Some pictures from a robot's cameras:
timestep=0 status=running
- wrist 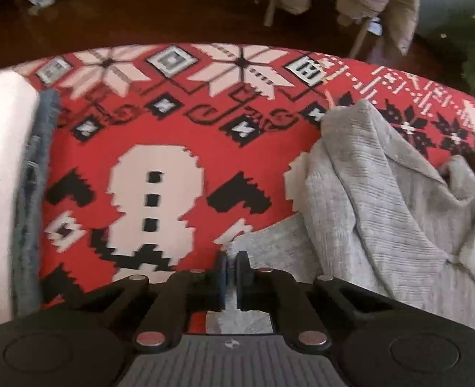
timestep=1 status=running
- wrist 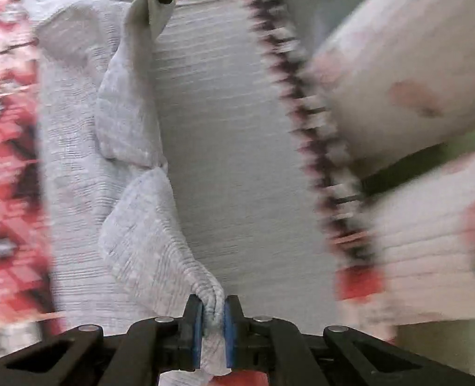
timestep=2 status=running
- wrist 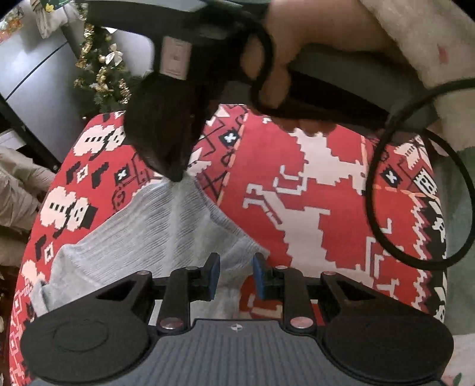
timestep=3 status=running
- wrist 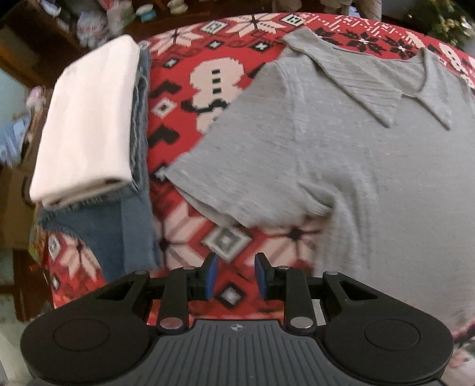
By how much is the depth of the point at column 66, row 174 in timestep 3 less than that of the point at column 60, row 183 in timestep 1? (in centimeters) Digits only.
8.5
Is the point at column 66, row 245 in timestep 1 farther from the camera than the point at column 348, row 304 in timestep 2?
yep
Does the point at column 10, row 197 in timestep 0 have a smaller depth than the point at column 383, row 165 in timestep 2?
yep
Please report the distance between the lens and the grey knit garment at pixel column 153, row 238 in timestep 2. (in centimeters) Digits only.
20.0
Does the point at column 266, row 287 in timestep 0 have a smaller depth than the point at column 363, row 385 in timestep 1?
nope
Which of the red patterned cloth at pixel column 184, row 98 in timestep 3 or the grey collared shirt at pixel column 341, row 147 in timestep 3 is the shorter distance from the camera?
grey collared shirt
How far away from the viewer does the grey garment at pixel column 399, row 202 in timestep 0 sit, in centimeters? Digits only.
19.1
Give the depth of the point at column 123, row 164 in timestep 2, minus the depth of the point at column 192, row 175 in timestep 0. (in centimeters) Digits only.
6.1
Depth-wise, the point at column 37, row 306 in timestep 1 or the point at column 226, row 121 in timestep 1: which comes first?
point at column 37, row 306 in timestep 1
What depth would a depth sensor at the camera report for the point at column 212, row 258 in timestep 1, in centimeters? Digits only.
27.4
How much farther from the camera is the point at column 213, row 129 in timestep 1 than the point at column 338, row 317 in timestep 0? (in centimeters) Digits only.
23.2
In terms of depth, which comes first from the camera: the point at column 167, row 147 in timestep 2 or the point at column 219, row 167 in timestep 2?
point at column 167, row 147 in timestep 2
